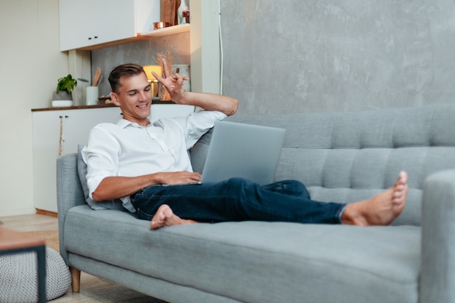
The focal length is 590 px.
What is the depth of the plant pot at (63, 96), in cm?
553.1
